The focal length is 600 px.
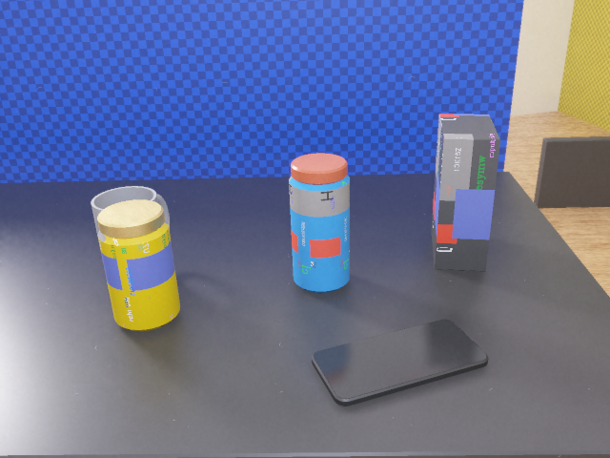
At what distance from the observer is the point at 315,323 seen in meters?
0.630

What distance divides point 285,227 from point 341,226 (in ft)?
0.659

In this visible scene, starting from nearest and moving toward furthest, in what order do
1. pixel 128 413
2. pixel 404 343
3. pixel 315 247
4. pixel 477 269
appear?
1. pixel 128 413
2. pixel 404 343
3. pixel 315 247
4. pixel 477 269

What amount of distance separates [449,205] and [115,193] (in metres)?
0.380

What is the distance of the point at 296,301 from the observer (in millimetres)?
669

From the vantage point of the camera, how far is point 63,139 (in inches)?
41.87

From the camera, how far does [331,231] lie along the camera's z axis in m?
0.644

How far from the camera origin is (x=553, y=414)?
502 millimetres

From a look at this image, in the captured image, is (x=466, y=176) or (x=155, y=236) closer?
(x=155, y=236)

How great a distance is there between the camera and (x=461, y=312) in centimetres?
64.0

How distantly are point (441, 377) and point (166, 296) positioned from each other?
0.928 ft

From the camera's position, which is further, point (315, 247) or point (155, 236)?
point (315, 247)

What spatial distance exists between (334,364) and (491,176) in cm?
27.5

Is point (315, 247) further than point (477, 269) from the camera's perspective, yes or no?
No

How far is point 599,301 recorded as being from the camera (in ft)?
2.137

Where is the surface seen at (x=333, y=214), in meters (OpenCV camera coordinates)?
(0.030, -0.016, 0.637)

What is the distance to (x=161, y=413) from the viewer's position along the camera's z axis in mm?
518

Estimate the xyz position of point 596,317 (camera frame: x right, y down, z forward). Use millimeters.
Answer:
(301, 91, 625)

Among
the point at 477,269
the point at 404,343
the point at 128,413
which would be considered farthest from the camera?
the point at 477,269

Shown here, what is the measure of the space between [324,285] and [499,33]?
56.2 centimetres

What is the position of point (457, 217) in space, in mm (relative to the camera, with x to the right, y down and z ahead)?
(174, -14, 689)

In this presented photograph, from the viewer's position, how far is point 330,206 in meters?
0.632

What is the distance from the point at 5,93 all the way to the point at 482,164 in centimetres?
81.2
